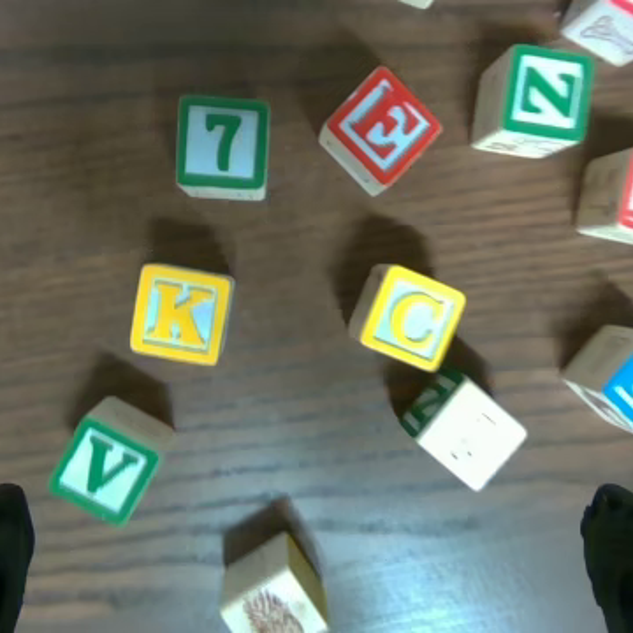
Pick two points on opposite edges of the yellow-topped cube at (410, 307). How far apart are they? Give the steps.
True size ≈ 3.0 cm
Edge pixels: (389, 356), (423, 277)
Apparent size = √((423 - 389)² + (356 - 277)²) = 86 px
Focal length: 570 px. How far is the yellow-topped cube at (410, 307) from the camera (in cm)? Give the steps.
Depth = focal length · true size / apparent size = 570 · 3.0 / 86 = 19.9 cm
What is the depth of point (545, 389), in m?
0.23
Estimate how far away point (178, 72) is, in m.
0.22
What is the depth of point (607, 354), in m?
0.22
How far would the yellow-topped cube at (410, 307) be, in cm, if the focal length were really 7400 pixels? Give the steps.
Depth = focal length · true size / apparent size = 7400 · 3.0 / 86 = 258.1 cm
